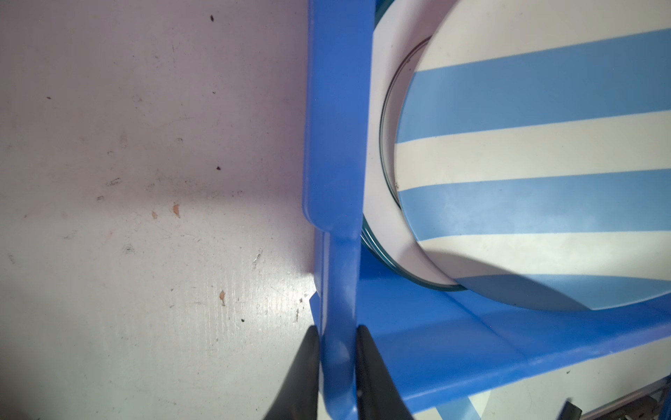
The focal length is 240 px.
up or down in the picture so the gripper points at the blue-white striped plate seen at 532,163
Move the hand up.
wrist cam: the blue plastic bin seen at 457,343 above or below the jaws' center line, how far
In cm, please.
Shift 3.1 centimetres down to line up.
what sideways move puts the gripper in line with the blue-white striped plate seen at 532,163? In cm, please.
About 10.9 centimetres right, I think.
find the forward offset of the blue plastic bin from the fingertips along the approach axis
In cm, please.
2.0 centimetres.
Does the end effector need a leftward or rightward shift to align with the blue plastic bin?
Pretty sure it's right.
